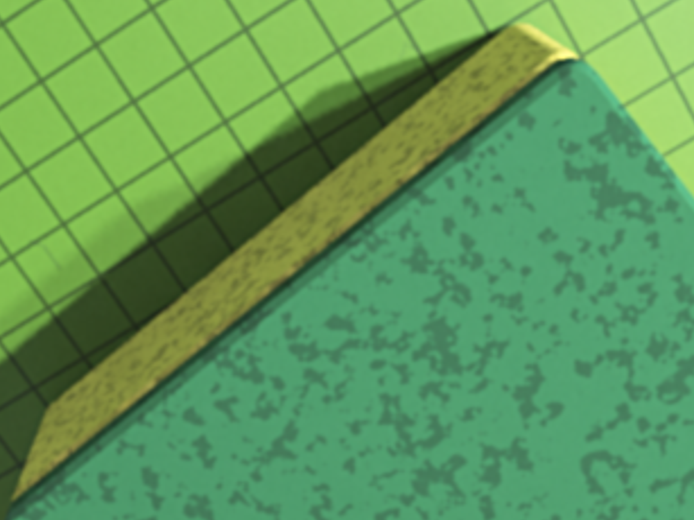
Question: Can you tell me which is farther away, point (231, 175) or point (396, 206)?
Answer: point (231, 175)

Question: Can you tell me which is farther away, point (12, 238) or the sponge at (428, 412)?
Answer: point (12, 238)

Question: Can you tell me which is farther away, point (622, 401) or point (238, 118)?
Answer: point (238, 118)

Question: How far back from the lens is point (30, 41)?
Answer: 187 millimeters

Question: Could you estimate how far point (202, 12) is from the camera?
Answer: 188 millimeters

